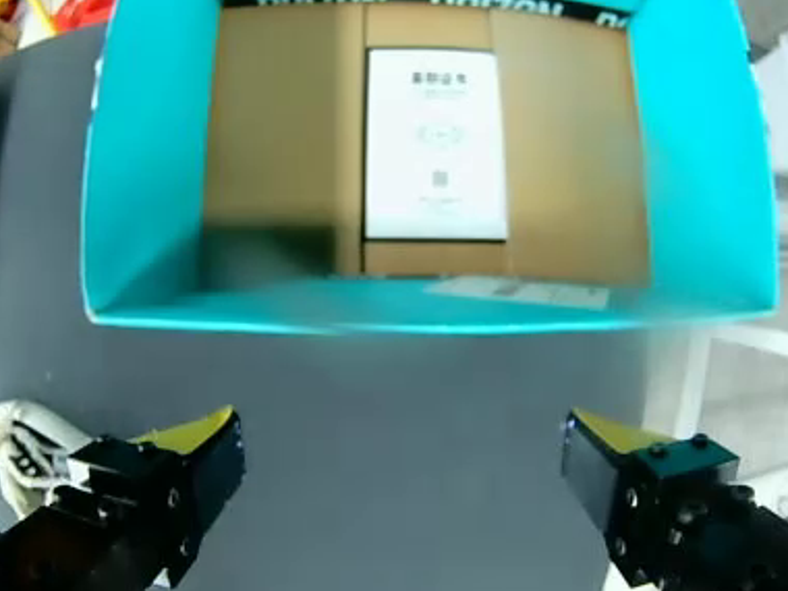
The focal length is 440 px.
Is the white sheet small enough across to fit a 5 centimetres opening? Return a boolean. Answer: False
